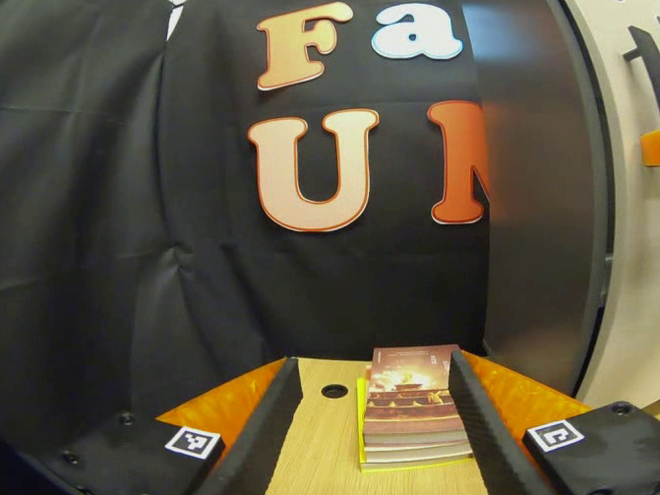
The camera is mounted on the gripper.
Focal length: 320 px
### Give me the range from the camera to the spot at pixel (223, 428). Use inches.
About 3.5 inches

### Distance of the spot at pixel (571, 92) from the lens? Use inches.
About 7.4 inches

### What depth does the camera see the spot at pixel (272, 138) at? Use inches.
About 29.5 inches

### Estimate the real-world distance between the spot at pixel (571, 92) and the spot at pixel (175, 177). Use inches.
About 33.3 inches

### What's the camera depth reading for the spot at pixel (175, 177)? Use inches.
About 29.7 inches

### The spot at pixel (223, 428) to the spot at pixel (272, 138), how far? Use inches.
About 30.2 inches

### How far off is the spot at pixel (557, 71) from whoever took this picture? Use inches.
About 7.9 inches

